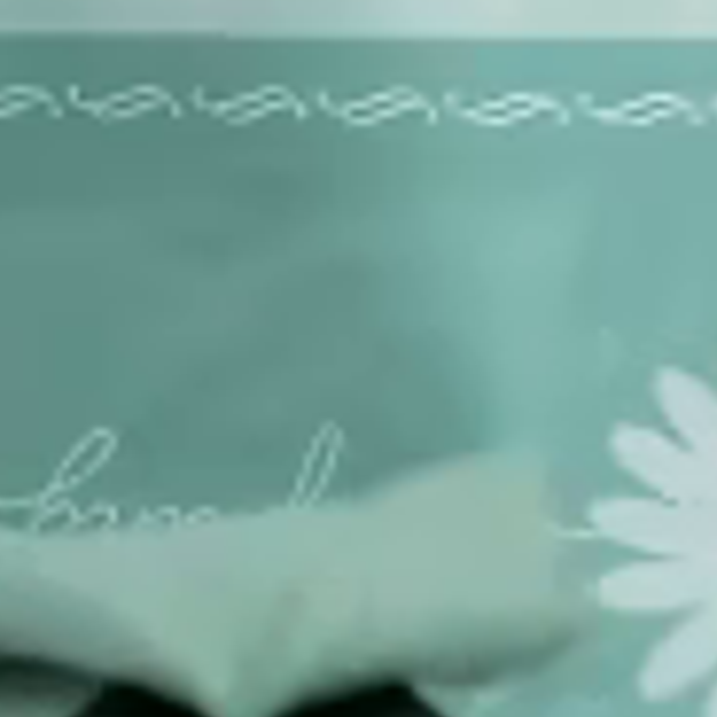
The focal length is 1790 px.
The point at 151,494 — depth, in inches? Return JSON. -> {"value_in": 20.3}
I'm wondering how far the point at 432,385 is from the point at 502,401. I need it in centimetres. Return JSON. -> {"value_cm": 2.0}
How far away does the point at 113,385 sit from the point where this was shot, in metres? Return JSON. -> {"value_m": 0.512}
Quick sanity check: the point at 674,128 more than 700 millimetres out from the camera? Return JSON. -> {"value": false}
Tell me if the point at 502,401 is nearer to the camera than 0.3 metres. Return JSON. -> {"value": false}
